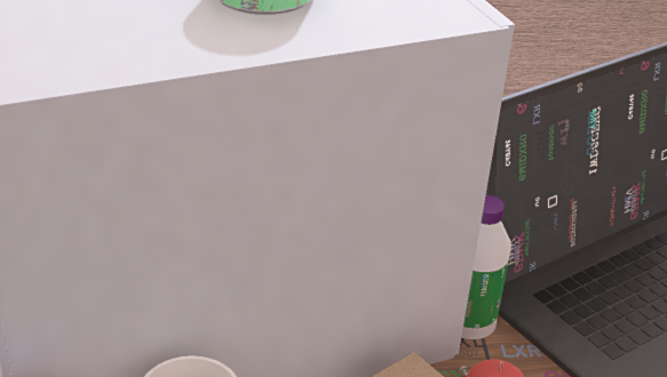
What's the camera depth reading for the laptop at (638, 243)? Don't use digits.
one hundred fifteen centimetres
Which sits closer to the camera, point (188, 133) or point (590, 117), in this frame?
point (188, 133)
What is the true 3D distance from the laptop at (638, 243) to point (502, 80)? Don't use digits.
forty-one centimetres
what is distance of point (608, 99) to the camera
Don't use digits.
one hundred seven centimetres
Estimate the true distance between point (188, 133) and point (590, 117). Don't use digits.
fifty centimetres
How far back from the lens is point (502, 80)? Don't use digits.
eighty-three centimetres
